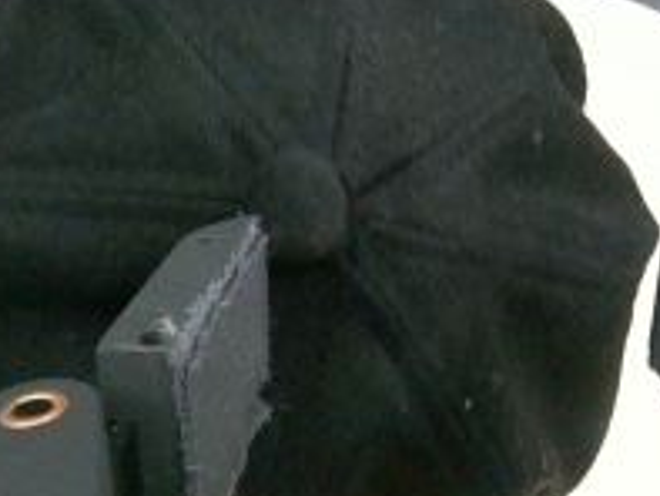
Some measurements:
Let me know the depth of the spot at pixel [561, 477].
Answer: 7.0 inches
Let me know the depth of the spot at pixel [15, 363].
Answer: 6.3 inches
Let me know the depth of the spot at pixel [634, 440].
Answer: 13.8 inches
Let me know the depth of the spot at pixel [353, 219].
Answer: 5.1 inches
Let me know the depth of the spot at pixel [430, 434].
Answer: 5.6 inches
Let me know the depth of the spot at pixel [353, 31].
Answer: 5.4 inches
